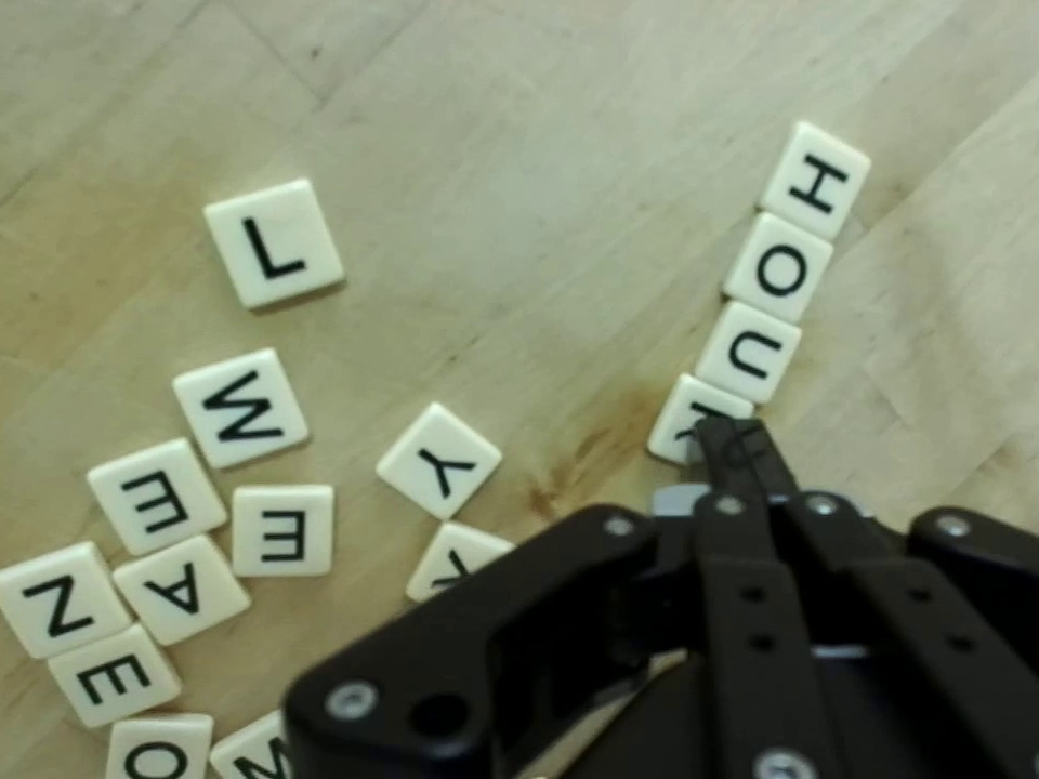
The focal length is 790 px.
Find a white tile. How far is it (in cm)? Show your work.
Position in the image: (236, 398)
Endpoints: (191, 425), (292, 390)
Size in pixels = √((292 − 191)² + (425 − 390)²) = 107 px
Physical size ≈ 1.9 cm
Distance from the camera = focal length × physical size ÷ size in pixels = 790 × 1.9 ÷ 107 = 14.0 cm
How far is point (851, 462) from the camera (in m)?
0.19
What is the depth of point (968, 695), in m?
0.08
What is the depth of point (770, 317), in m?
0.17
